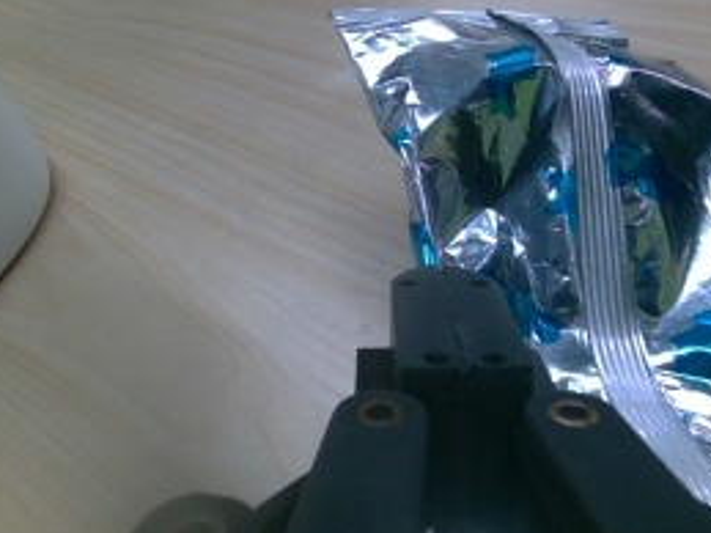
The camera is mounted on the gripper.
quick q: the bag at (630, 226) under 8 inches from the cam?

yes

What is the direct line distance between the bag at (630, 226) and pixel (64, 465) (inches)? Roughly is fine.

around 6 inches

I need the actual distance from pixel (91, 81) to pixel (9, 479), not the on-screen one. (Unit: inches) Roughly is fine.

around 7 inches

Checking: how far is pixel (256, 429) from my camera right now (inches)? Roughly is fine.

around 6 inches

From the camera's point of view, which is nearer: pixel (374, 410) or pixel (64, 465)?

pixel (374, 410)

